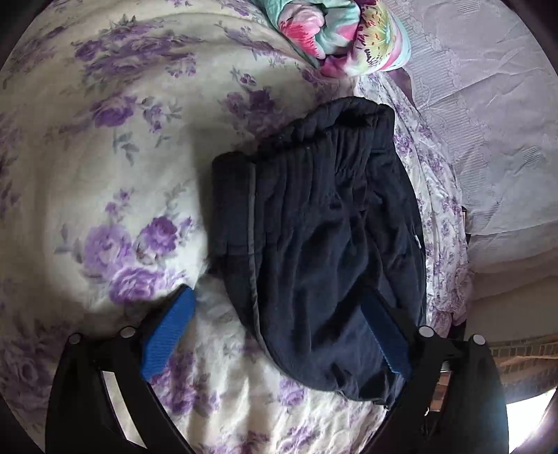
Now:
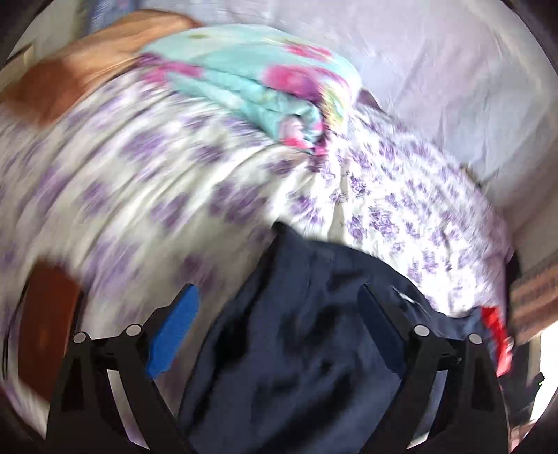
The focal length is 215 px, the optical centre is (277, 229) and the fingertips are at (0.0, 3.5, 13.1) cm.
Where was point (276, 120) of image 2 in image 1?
[291, 3]
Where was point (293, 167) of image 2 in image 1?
[278, 54]
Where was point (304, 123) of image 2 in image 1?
[329, 19]
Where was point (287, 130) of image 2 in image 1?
[297, 14]
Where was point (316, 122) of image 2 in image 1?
[349, 25]
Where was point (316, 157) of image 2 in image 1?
[318, 72]
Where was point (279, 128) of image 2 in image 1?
[287, 9]
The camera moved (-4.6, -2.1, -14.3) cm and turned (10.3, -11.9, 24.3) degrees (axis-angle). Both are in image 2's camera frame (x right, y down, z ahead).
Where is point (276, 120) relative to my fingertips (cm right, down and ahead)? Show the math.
Same point in image 1: (291, 3)
Lens distortion: too large to triangulate
Estimated depth ≈ 30.2 cm
Right of the camera ≈ -0.1 cm
Down from the camera ≈ -16.8 cm
Offset = (right, down, depth) - fingertips = (-0.1, -16.8, 30.2) - (0.0, 3.5, 13.1) = (-0.1, -20.3, 17.1) cm
Between the fingers? no
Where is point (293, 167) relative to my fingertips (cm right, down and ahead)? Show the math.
Same point in image 1: (278, 54)
Lens distortion: too large to triangulate
Estimated depth ≈ 30.1 cm
Right of the camera ≈ 2.4 cm
Down from the camera ≈ -9.0 cm
Offset = (right, down, depth) - fingertips = (2.4, -9.0, 30.1) - (0.0, 3.5, 13.1) = (2.4, -12.5, 17.0) cm
Between the fingers? no
